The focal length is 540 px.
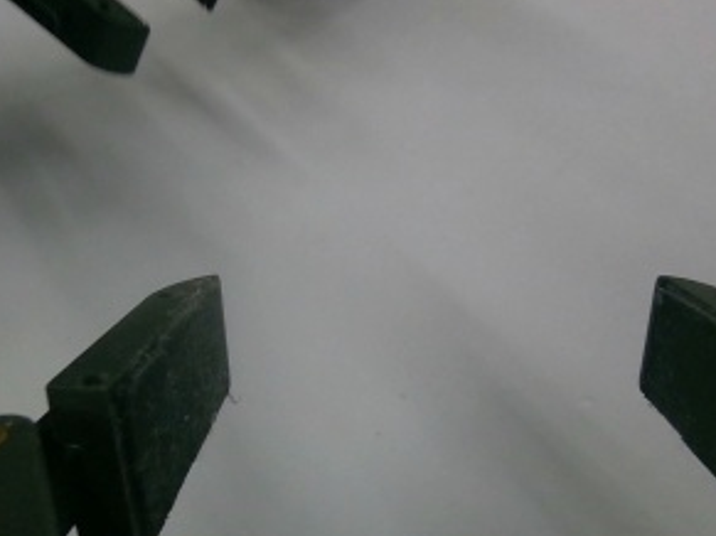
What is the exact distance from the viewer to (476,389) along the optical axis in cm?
15.9

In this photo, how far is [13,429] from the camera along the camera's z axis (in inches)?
2.59

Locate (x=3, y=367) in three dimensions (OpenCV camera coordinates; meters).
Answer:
(-0.135, 0.038, 0.212)

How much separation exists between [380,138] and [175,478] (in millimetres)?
172

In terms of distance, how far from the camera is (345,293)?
189 millimetres

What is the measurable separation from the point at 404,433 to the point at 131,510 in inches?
4.01

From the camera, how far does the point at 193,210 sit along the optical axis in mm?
229

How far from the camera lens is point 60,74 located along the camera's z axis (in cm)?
30.8

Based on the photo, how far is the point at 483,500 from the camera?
0.142m

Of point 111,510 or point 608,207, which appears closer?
point 111,510

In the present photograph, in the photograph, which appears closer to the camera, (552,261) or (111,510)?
(111,510)

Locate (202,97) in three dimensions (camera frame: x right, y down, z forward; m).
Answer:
(-0.075, -0.083, 0.267)

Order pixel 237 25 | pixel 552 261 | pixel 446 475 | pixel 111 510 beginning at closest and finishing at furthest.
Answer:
pixel 111 510, pixel 446 475, pixel 552 261, pixel 237 25

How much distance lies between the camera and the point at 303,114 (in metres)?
0.243

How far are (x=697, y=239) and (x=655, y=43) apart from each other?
0.319ft

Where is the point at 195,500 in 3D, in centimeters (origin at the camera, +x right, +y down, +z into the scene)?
(-4.9, 7.1, 16.4)

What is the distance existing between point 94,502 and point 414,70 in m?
0.217

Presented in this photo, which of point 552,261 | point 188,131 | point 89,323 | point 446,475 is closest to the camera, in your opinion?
point 446,475

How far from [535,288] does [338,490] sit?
0.286ft

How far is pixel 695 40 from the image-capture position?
0.680 ft

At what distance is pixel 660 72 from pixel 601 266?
94 millimetres

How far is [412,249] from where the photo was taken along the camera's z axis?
19.1cm

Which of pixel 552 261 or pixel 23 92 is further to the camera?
pixel 23 92
